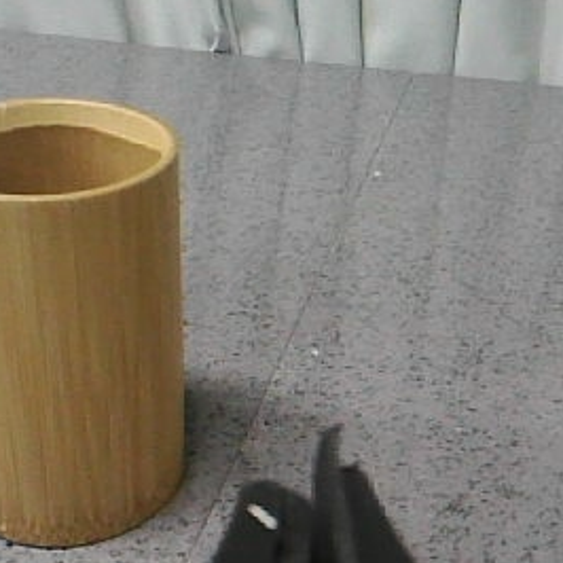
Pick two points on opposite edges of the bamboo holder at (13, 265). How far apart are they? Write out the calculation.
Actual size ≈ 15.0 cm
Edges: (40, 101), (58, 545)
Apparent size = √((58 - 40)² + (545 - 101)²) = 444 px
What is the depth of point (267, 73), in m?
0.796
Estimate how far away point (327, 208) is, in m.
0.591
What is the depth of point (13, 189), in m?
0.361
